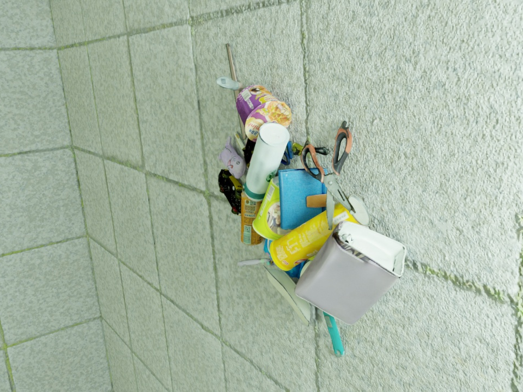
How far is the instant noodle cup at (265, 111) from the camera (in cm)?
112.9
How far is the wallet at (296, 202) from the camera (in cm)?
106.9
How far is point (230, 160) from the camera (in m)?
1.305
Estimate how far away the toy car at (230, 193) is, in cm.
135.1
